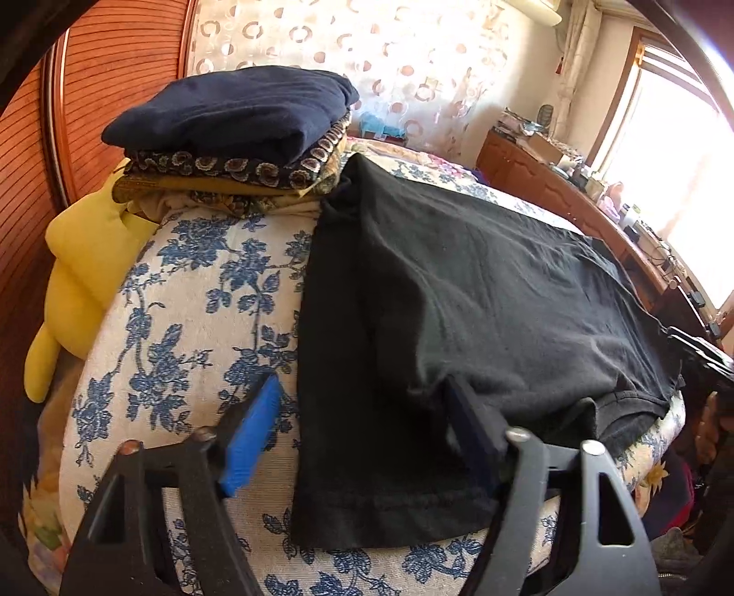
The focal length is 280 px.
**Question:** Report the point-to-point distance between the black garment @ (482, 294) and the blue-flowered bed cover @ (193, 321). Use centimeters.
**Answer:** 17.5

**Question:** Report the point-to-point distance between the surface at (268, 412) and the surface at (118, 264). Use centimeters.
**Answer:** 28.3

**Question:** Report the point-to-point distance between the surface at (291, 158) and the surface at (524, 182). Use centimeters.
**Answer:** 197.0

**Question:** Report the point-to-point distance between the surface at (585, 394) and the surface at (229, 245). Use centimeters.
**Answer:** 24.8

